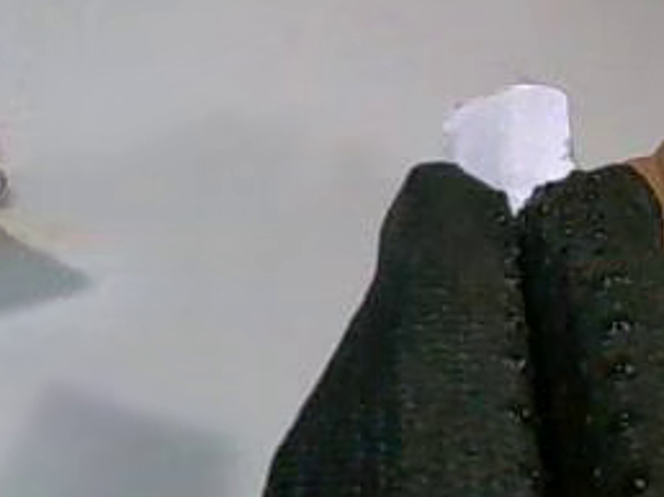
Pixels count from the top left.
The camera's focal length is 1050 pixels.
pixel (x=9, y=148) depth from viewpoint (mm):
303
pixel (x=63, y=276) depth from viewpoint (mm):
271
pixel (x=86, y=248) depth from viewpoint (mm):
280
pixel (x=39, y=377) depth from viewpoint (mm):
247
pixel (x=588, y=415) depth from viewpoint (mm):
65
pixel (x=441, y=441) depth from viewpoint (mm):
61
